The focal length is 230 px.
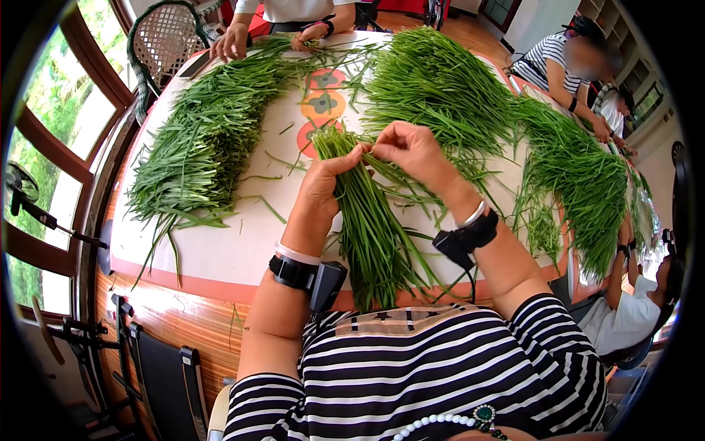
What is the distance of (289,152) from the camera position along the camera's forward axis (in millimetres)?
401

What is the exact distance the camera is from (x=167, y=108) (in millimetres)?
459

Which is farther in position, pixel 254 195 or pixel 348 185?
pixel 254 195

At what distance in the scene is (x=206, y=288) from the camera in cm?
31.9

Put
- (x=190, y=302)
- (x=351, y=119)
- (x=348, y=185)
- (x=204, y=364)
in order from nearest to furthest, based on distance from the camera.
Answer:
(x=348, y=185), (x=351, y=119), (x=204, y=364), (x=190, y=302)

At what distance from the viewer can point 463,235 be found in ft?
0.954

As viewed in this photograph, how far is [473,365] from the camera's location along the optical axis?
0.160 m

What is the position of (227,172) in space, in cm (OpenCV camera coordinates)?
(-21.9, -6.8, 36.0)

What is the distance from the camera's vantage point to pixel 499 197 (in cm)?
39.5

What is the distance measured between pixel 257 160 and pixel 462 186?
0.353 meters

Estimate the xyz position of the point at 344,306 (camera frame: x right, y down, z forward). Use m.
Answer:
(-0.008, 0.147, 0.323)

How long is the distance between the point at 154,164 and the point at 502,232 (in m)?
0.634

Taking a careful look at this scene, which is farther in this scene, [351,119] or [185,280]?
[351,119]

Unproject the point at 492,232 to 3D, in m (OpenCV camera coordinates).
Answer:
(0.194, 0.030, 0.261)

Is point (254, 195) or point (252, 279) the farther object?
point (254, 195)

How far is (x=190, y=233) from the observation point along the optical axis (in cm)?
34.2

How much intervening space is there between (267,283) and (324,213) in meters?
0.124

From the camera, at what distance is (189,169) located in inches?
11.91

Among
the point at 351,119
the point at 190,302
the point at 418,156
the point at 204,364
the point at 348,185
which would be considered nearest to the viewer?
the point at 418,156

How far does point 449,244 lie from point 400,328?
135mm

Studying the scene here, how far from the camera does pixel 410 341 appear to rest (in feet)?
0.731

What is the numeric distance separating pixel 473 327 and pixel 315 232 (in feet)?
0.783

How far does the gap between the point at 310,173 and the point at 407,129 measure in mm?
144
